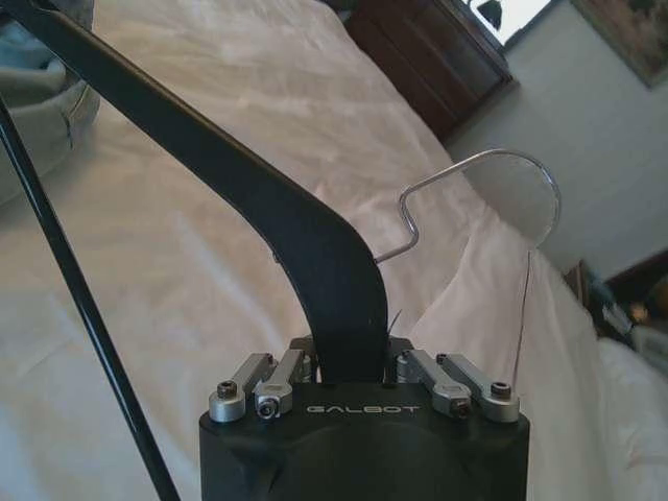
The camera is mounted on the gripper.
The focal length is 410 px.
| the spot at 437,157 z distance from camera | 55 inches |
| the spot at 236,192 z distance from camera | 6 inches |
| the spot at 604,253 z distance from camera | 120 inches |
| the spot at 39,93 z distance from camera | 16 inches |
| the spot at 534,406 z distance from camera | 26 inches |
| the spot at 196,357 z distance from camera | 16 inches |
